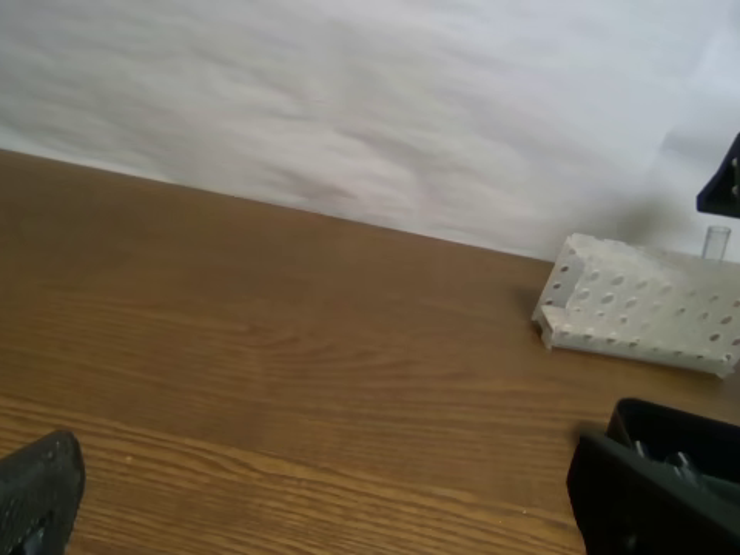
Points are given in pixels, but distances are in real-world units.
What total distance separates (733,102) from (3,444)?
719mm

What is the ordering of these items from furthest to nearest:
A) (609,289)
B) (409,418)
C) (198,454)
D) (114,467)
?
1. (609,289)
2. (409,418)
3. (198,454)
4. (114,467)

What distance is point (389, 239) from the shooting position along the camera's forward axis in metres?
0.61

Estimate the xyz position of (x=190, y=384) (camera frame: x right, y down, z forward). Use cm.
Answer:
(-12.5, 7.5, 33.7)

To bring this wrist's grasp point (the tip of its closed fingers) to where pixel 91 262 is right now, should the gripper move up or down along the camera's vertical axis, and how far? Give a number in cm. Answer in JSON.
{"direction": "up", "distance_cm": 4.9}

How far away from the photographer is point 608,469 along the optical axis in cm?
8.6

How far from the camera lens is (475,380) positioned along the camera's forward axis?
16.30 inches

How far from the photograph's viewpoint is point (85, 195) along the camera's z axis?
1.800 ft

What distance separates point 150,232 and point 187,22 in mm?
238

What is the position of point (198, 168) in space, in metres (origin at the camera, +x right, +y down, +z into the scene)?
(-0.219, -0.138, 0.616)

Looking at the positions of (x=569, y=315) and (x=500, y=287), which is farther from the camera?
(x=500, y=287)

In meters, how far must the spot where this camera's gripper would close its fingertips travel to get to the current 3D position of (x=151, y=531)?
0.20

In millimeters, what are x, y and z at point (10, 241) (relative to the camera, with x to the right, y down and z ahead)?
(-337, -34, 436)

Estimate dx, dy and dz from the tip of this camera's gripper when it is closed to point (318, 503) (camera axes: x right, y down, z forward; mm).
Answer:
(-21, 93, 186)

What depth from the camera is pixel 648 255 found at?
1.565ft

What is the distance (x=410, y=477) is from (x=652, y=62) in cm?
49.8

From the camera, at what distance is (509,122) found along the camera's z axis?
57.8cm

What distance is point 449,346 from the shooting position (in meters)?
0.45

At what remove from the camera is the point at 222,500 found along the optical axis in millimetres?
269

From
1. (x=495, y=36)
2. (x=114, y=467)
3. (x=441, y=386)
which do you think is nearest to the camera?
(x=114, y=467)

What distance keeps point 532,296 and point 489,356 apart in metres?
0.15

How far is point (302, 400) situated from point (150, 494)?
4.67 inches

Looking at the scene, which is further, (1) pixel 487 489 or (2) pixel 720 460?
(2) pixel 720 460

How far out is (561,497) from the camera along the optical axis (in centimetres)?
32.7

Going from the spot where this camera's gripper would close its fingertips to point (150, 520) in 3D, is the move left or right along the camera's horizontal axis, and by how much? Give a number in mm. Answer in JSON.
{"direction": "left", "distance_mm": 105}

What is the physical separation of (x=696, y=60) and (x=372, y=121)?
337 mm

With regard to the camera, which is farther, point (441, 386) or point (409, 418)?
point (441, 386)
